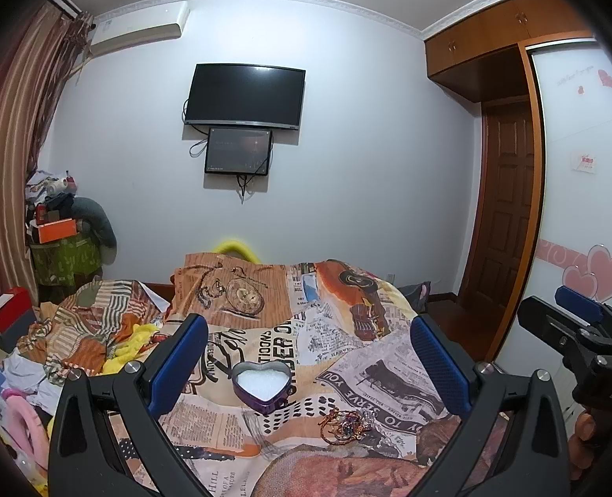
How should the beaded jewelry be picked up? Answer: Gently, gathering the strands together to avoid snagging.
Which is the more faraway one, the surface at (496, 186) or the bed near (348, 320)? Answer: the surface at (496, 186)
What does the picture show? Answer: A gripper's black and blue jaws reach over a bed with a newspaper-print cover, on which a heart-shaped container and a tangle of beaded jewelry lie.
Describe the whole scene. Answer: This is a cluttered bedroom with a patterned bed cover in front of a pale wall that holds a dark screen with a smaller dark panel below it. Clothes and other items are piled on the left beside a striped curtain, and a brown wooden door and a white sliding panel with pink hearts are on the right. Black gripper arms with blue pads frame the foreground.
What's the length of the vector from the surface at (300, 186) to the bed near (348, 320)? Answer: 1.1 m
